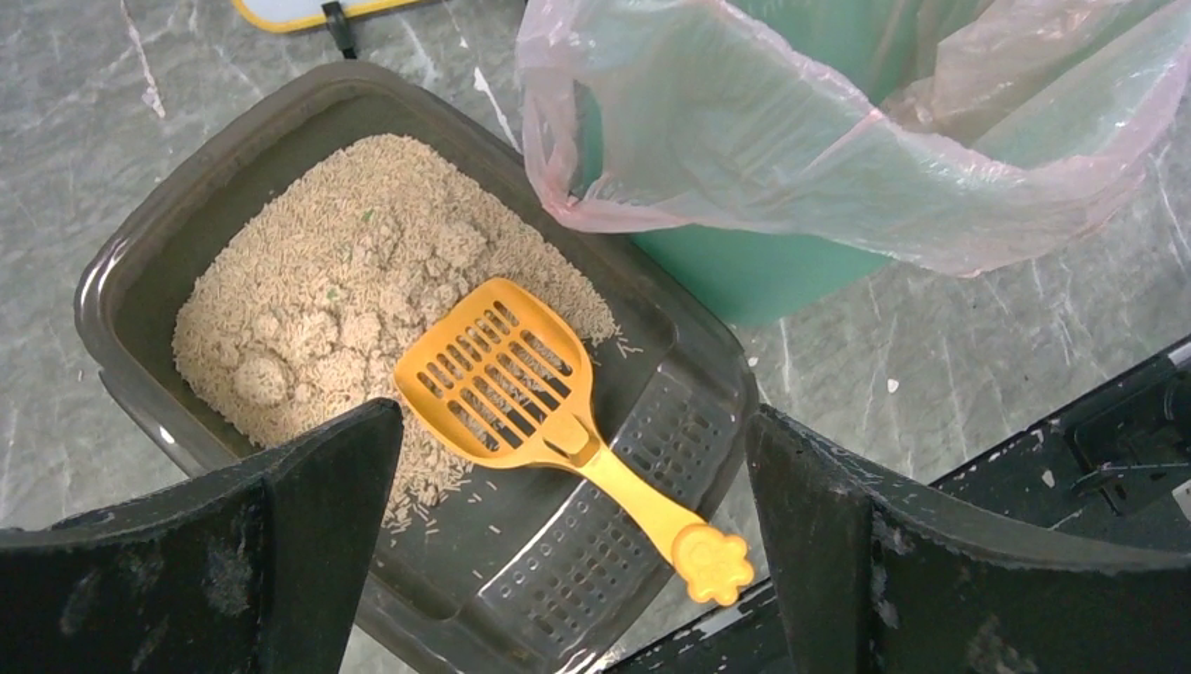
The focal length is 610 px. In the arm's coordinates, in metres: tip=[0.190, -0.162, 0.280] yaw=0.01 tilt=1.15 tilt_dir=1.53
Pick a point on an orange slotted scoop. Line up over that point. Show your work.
Orange slotted scoop: at (493, 372)
Going straight down, the gripper lands at: (539, 462)
Error right in the image ~ -0.030 m
Error up in the image ~ 0.061 m
Image right, in the arm's axes = (cos(yaw), sin(yaw)) = (cos(0.01), sin(0.01)) = (1.000, 0.010)
Image up, in the arm's axes = (-sin(yaw), cos(yaw)) = (-0.010, 1.000)
Move = error right * image right + error up * image up = -0.030 * (1.000, 0.010) + 0.061 * (-0.010, 1.000) = (-0.031, 0.061) m
Goal = tip + move = (0.190, -0.162) + (-0.031, 0.061) = (0.159, -0.101) m
Distance to move = sqrt((-0.031)**2 + 0.061**2) = 0.068 m
Already lined up (within 0.02 m)? 0.068 >= 0.02, so no
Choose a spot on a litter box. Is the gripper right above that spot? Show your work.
Litter box: at (514, 600)
Going straight down, the gripper lands at: (539, 462)
Error right in the image ~ -0.010 m
Error up in the image ~ -0.072 m
Image right, in the arm's axes = (cos(yaw), sin(yaw)) = (cos(0.01), sin(0.01)) = (1.000, 0.010)
Image up, in the arm's axes = (-sin(yaw), cos(yaw)) = (-0.010, 1.000)
Move = error right * image right + error up * image up = -0.010 * (1.000, 0.010) + (-0.072) * (-0.010, 1.000) = (-0.009, -0.072) m
Goal = tip + move = (0.190, -0.162) + (-0.009, -0.072) = (0.181, -0.234) m
Distance to move = sqrt((-0.009)**2 + (-0.072)**2) = 0.073 m
Lined up (within 0.02 m)? 0.073 >= 0.02, so no
